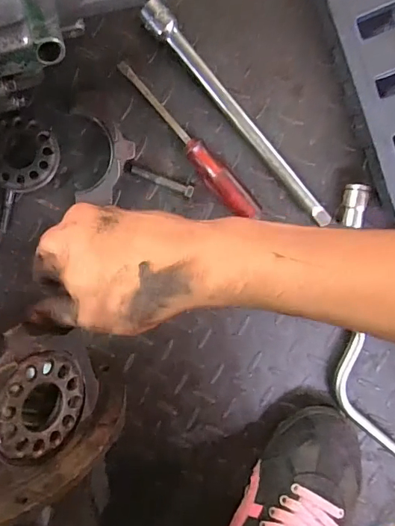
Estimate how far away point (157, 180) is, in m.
0.40
